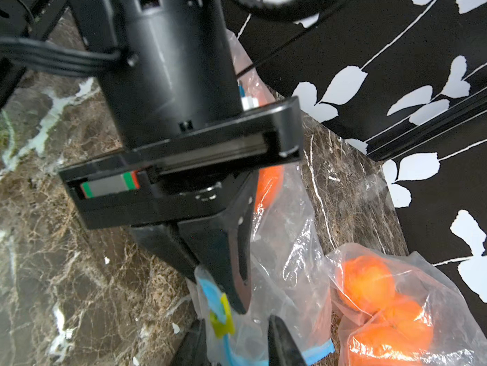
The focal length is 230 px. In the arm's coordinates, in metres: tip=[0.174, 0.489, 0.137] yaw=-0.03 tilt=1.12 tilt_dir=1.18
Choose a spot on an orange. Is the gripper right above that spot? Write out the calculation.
Orange: at (367, 280)
Spot straight below the gripper: (141, 334)
Offset right in the image ≈ 0.245 m
Offset up in the image ≈ 0.059 m
Image right, in the arm's axes = (cos(yaw), sin(yaw)) = (cos(-0.03), sin(-0.03)) = (1.000, -0.030)
Image up, in the arm's axes = (-sin(yaw), cos(yaw)) = (0.030, 1.000)
Move = offset right · image right + offset up · image up = 0.245 · (1.000, -0.030) + 0.059 · (0.030, 1.000) = (0.247, 0.052) m
Target = tip + move = (0.174, 0.489) + (0.247, 0.052) = (0.421, 0.541) m
Length of the move = √(0.247² + 0.052²) = 0.252 m
Lined up (within 0.02 m)? 0.252 ≥ 0.02, so no
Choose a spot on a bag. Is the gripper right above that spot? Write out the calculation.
Bag: at (416, 349)
Spot straight below the gripper: (141, 334)
Offset right in the image ≈ 0.276 m
Offset up in the image ≈ -0.009 m
Image right, in the arm's axes = (cos(yaw), sin(yaw)) = (cos(-0.03), sin(-0.03)) = (1.000, -0.030)
Image up, in the arm's axes = (-sin(yaw), cos(yaw)) = (0.030, 1.000)
Move = offset right · image right + offset up · image up = 0.276 · (1.000, -0.030) + (-0.009) · (0.030, 1.000) = (0.276, -0.017) m
Target = tip + move = (0.174, 0.489) + (0.276, -0.017) = (0.450, 0.472) m
Length of the move = √(0.276² + (-0.017)²) = 0.277 m
Lined up (within 0.02 m)? 0.277 ≥ 0.02, so no
